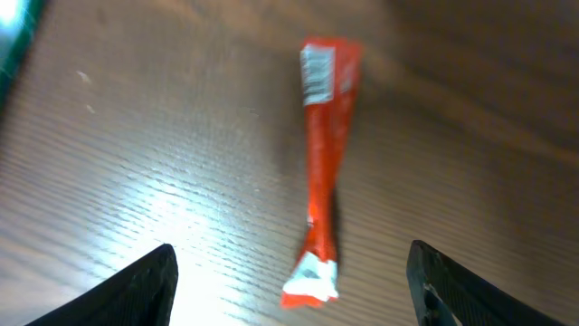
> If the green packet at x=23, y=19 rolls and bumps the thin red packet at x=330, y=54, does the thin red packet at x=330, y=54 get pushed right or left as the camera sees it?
right
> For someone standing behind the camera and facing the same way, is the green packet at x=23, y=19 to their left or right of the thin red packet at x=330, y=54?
left
